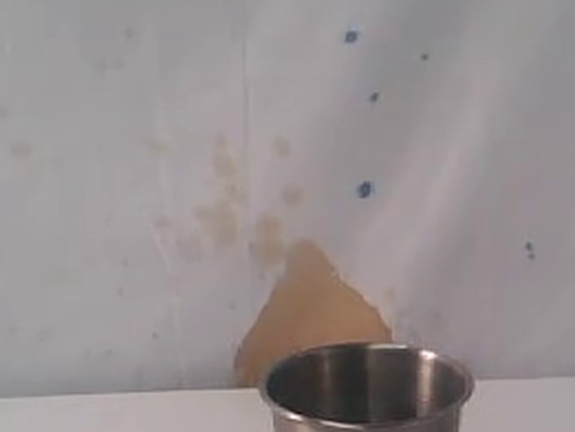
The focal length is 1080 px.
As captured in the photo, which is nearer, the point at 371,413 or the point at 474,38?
the point at 371,413

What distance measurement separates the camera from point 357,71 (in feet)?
2.27

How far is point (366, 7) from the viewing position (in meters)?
0.68

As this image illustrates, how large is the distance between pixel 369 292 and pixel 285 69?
0.16 meters

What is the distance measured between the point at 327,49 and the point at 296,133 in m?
0.06

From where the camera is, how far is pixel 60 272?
72.3 centimetres

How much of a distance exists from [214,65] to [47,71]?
0.342 ft

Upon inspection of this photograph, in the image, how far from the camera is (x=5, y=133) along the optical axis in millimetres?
700

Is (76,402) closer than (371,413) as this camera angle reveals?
No

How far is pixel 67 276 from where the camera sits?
724mm

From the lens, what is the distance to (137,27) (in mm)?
683

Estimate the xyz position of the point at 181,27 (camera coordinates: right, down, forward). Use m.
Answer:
(-0.065, -0.116, 0.683)

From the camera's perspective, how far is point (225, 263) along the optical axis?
0.72 meters

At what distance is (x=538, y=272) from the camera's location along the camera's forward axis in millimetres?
724

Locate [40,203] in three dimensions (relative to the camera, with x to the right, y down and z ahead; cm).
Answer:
(-16.0, -0.7, 71.1)

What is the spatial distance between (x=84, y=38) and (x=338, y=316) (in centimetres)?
24.3

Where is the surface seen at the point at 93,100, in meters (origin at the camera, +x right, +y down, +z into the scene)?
(-0.122, -0.073, 0.695)

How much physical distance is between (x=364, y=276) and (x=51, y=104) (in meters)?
0.23

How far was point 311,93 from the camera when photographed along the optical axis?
27.30 inches

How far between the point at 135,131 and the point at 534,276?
0.921 ft
